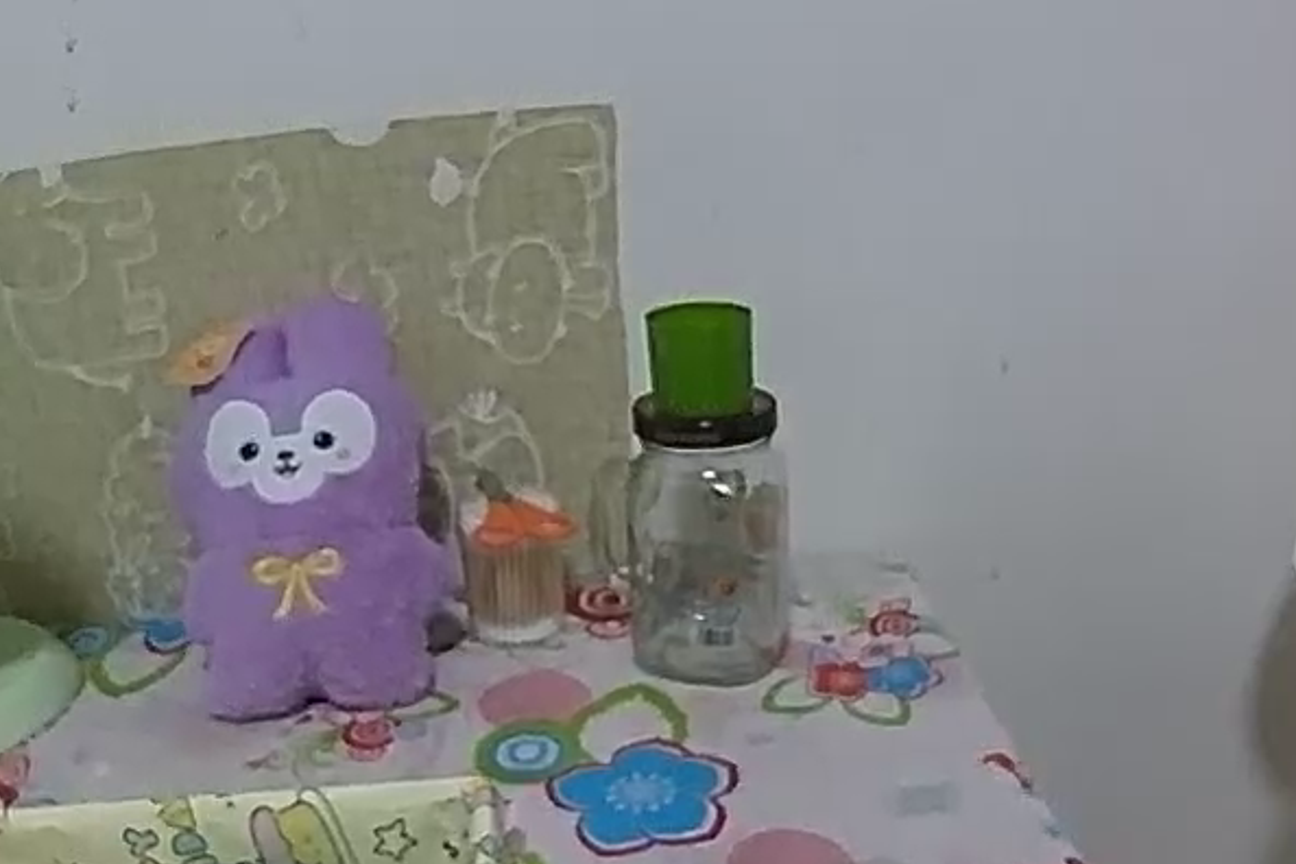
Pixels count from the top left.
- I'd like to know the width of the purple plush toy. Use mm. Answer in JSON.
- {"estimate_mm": 127}
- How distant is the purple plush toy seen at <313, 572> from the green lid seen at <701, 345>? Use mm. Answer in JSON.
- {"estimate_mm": 224}
